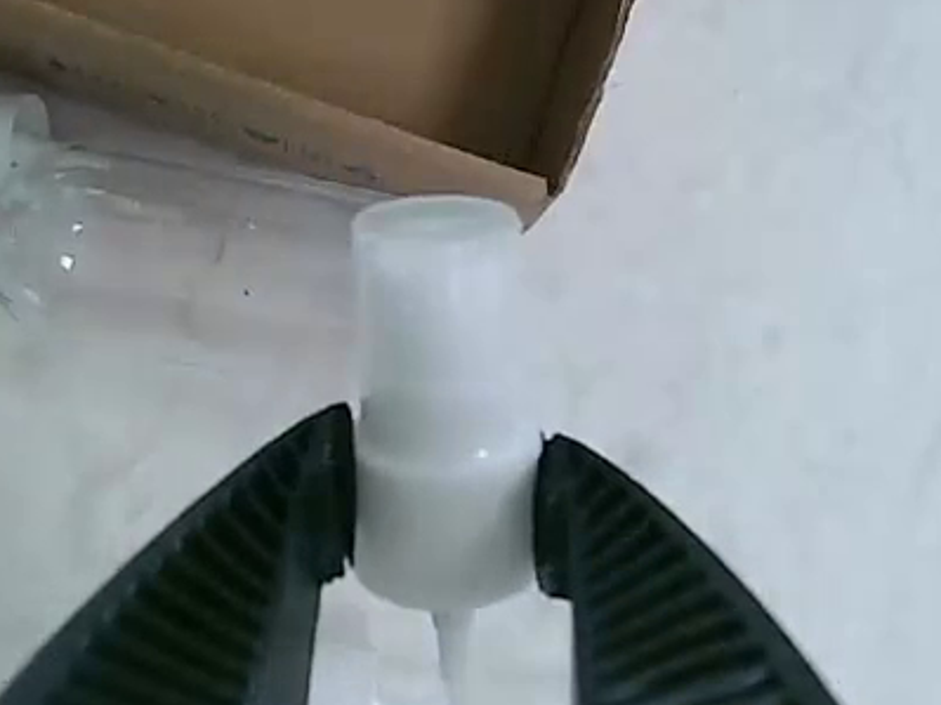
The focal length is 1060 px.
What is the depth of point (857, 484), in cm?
29.3
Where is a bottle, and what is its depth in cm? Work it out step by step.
Location: (189, 262)
Opposite edges: (63, 331), (114, 154)
Size in the image = √((114 − 63)² + (331 − 154)²) = 184 px
Physical size ≈ 4.6 cm
Distance = focal length × physical size ÷ size in the image = 1060 × 4.6 ÷ 184 = 26.5 cm
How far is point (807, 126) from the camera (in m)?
0.304
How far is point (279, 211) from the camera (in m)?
0.265
